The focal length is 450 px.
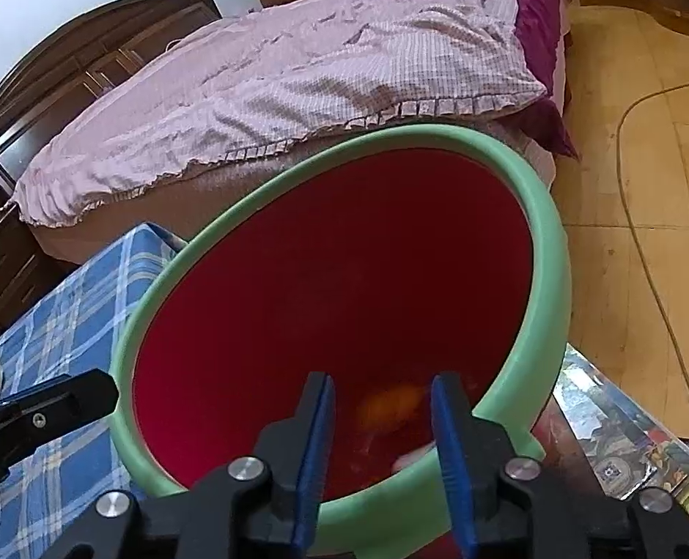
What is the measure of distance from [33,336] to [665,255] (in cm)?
107.1

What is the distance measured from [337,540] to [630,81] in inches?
68.03

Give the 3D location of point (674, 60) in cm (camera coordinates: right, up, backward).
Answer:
(129.4, 87.6, -127.3)

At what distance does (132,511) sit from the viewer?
0.222ft

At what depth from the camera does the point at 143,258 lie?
38.5 cm

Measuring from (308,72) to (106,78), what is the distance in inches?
76.48

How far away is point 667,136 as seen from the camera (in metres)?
1.007

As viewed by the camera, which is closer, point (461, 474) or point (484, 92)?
point (461, 474)

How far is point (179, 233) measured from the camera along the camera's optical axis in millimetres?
974

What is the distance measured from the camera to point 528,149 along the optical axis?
58.9 cm

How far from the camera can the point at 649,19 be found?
1616mm

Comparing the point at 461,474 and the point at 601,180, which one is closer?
the point at 461,474

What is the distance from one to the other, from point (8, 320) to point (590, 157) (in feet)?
7.273

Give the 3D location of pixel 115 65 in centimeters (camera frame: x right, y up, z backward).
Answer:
(-129.2, 116.4, -205.9)

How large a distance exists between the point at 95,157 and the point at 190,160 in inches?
25.60

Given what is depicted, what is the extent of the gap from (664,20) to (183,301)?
2.366m

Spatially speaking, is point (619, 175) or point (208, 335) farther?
point (619, 175)

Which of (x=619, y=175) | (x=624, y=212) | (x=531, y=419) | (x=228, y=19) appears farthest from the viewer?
(x=228, y=19)

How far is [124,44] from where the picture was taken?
211.7 centimetres

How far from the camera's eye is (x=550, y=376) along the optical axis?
0.145 m

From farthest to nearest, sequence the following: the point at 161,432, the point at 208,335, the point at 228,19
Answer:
the point at 228,19 → the point at 208,335 → the point at 161,432

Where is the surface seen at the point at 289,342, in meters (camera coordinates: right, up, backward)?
(-0.042, -0.048, -0.341)

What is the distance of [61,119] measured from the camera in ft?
6.039
